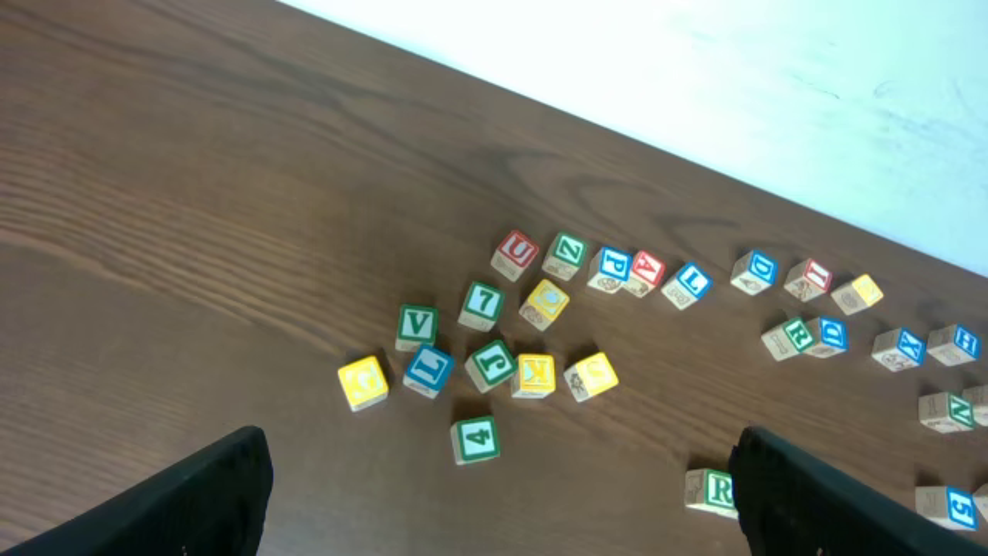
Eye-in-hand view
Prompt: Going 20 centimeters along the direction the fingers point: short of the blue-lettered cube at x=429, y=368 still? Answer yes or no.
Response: Yes

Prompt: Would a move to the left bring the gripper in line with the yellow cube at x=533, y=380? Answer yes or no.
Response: No

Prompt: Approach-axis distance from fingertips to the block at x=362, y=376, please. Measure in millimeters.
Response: Approximately 238 millimeters.

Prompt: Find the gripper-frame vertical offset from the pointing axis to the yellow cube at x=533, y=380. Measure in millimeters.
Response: In gripper coordinates, the vertical correction needed to align with the yellow cube at x=533, y=380 is 184 millimeters down.

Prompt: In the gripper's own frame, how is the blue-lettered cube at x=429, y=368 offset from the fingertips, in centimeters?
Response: Go 5.3 centimeters to the left, 16.5 centimeters down and 25.3 centimeters forward.

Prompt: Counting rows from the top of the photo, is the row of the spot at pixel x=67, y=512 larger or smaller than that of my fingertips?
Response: The row number is larger for the spot at pixel x=67, y=512.

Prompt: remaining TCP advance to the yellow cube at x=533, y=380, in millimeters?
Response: Estimated 262 millimeters.

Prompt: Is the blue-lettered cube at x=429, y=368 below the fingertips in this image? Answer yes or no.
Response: No.

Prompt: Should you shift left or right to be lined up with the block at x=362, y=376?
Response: Easy: left.

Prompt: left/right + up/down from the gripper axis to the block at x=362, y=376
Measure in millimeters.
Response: The sideways and vertical offset from the gripper's axis to the block at x=362, y=376 is 103 millimeters to the left and 162 millimeters down.

